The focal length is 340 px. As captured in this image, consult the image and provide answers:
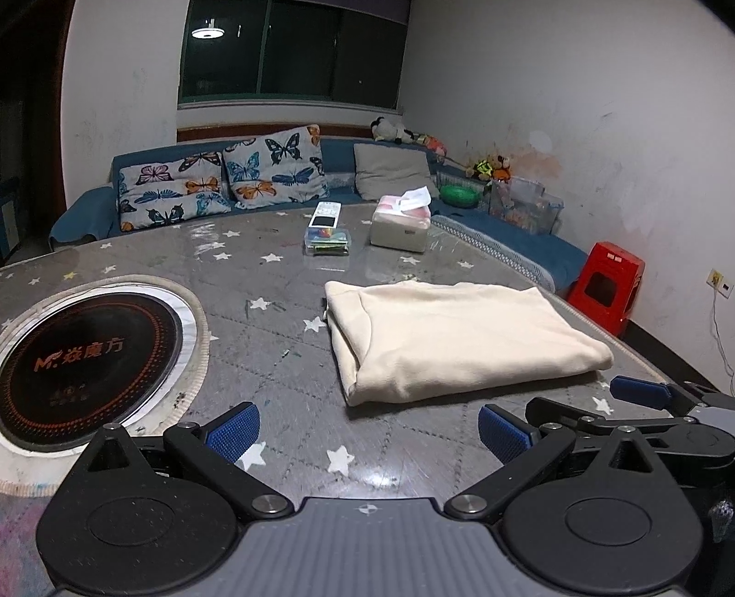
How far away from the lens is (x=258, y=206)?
1.745 metres

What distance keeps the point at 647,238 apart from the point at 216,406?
2122mm

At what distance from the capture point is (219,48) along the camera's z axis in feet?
6.021

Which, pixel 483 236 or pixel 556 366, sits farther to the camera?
pixel 483 236

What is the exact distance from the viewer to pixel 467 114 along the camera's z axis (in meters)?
2.267

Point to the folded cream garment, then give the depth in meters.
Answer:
(460, 340), 0.285 meters

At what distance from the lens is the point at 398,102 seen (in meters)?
2.873

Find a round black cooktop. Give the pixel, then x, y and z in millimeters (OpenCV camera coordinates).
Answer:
(87, 357), at (-274, 34, 246)

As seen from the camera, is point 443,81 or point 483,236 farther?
point 443,81

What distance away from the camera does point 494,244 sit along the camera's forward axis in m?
1.593

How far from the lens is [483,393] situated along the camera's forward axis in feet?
0.897

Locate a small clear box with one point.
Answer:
[326,240]

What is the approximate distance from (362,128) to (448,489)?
2.767 metres

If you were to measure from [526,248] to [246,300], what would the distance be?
1.606 m

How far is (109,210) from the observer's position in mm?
1240

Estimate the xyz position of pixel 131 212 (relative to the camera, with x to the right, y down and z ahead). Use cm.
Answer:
(-120.0, -55.7, 135.1)

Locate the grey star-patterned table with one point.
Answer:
(284, 368)

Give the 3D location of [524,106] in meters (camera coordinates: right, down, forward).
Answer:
(1.069, -1.495, 1.840)

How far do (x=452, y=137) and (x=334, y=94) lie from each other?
113.5 cm

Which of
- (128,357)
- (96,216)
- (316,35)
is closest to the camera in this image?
(128,357)

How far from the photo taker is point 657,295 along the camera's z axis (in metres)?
1.430

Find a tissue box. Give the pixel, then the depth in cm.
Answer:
[399, 224], 49.7 cm
